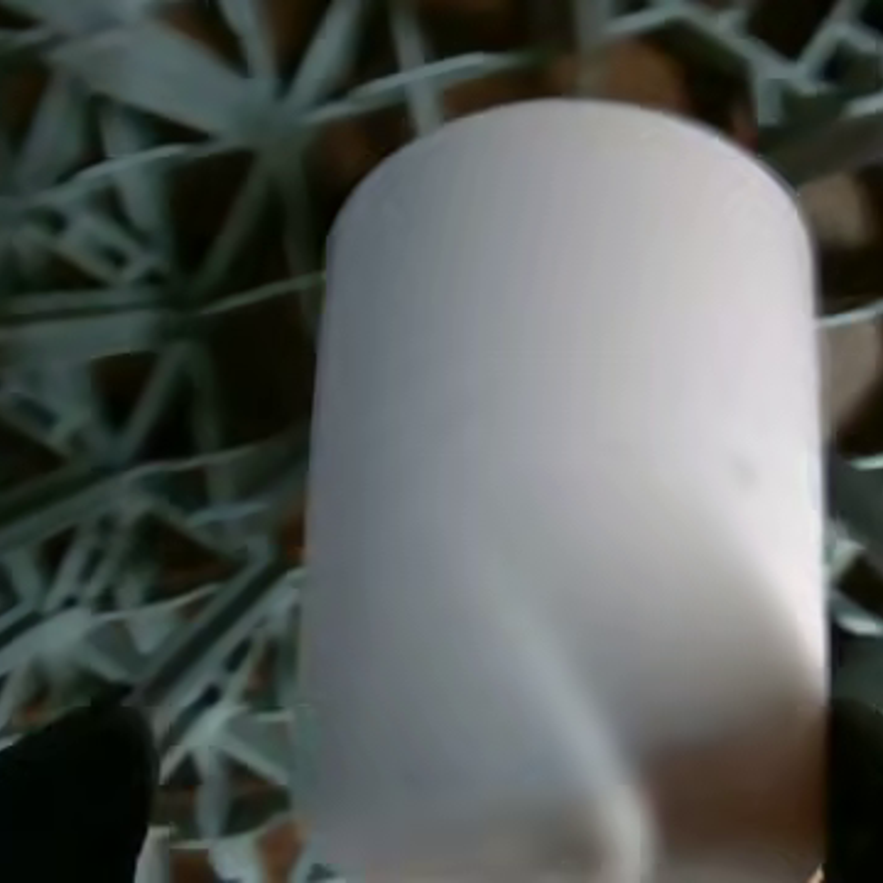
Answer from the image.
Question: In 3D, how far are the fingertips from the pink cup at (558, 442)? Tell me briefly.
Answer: Looks like 3.8 cm.

